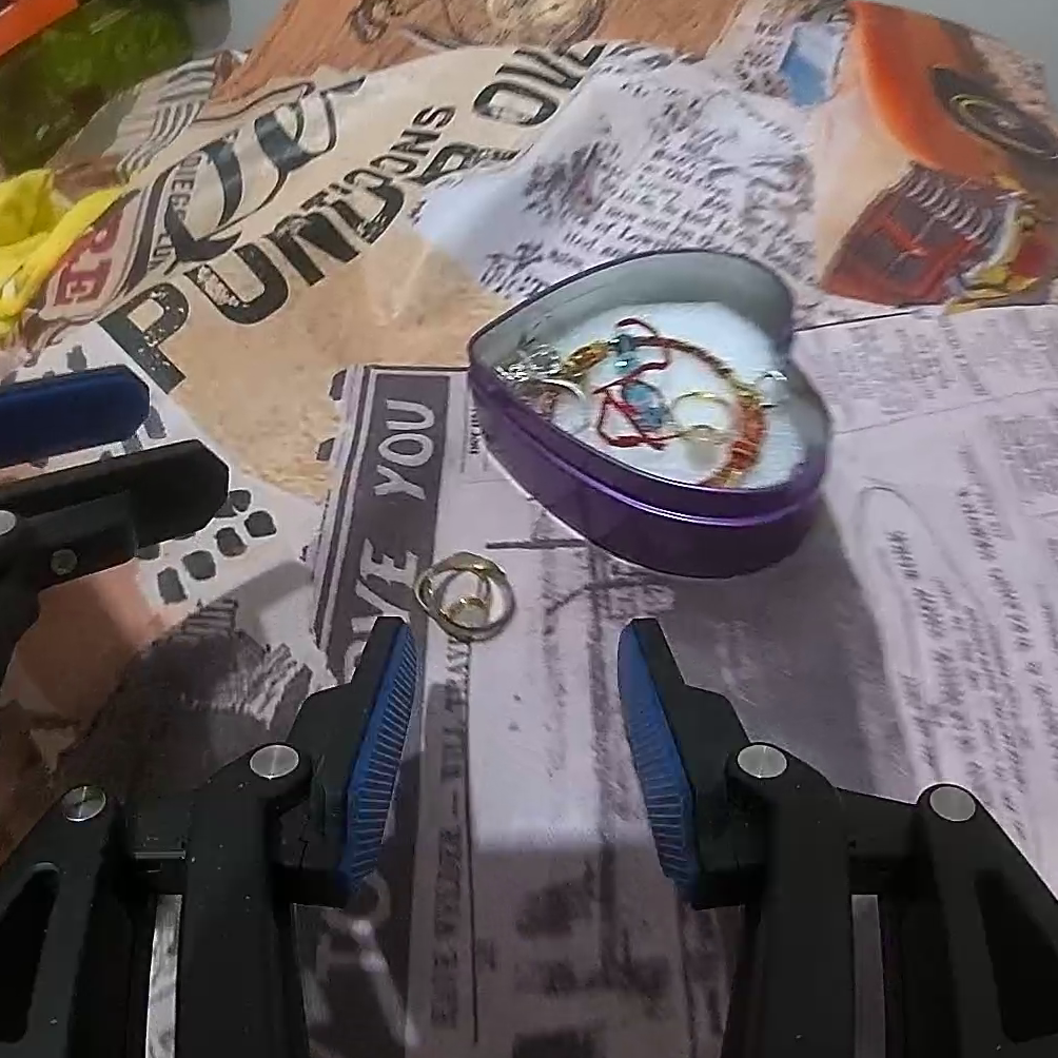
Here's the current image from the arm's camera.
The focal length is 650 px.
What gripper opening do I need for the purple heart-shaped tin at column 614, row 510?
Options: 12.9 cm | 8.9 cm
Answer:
8.9 cm
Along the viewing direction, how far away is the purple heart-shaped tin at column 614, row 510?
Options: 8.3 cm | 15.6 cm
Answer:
15.6 cm
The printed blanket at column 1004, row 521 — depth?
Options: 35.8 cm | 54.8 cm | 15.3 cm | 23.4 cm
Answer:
15.3 cm
